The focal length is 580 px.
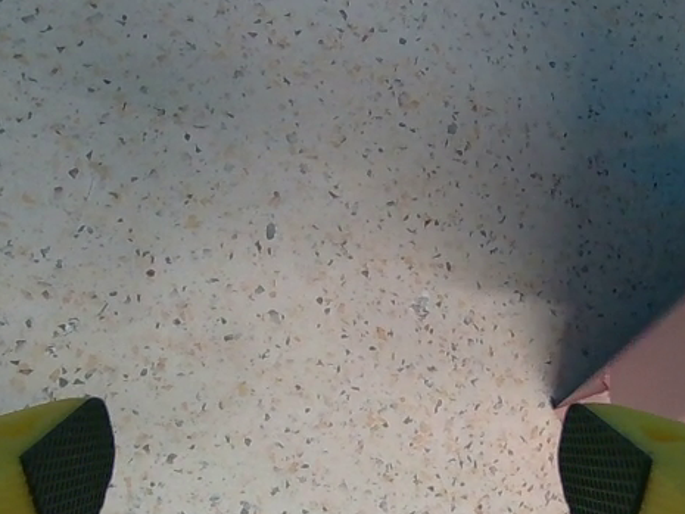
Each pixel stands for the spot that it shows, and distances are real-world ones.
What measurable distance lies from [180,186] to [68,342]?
58 mm

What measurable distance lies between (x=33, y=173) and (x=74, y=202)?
0.014m

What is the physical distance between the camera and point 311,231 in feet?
0.656

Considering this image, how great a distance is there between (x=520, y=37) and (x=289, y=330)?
6.22 inches

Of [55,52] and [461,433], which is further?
[461,433]

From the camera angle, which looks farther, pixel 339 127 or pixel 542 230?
pixel 542 230

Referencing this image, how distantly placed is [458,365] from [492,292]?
32mm

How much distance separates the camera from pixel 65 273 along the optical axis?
169 mm

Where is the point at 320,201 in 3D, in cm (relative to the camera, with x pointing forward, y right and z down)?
(20.2, -0.8, -2.0)

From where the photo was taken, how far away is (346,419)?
0.202 meters

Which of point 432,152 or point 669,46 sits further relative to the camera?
point 669,46

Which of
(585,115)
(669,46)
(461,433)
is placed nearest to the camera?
(461,433)

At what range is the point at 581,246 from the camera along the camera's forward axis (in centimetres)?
24.8

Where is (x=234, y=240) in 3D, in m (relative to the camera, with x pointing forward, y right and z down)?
(0.189, -0.036, -0.006)

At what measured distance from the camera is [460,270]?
22.4 cm

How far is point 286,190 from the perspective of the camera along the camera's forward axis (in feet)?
0.646

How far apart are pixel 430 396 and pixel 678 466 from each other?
0.149 m

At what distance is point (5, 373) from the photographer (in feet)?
0.531

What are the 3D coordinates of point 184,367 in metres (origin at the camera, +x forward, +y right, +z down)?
(0.182, -0.050, 0.035)

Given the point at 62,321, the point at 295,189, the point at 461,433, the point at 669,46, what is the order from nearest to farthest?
the point at 62,321, the point at 295,189, the point at 461,433, the point at 669,46

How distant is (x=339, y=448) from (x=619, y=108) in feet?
0.641

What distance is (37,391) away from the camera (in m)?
0.165

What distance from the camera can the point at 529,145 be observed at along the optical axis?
9.44 inches
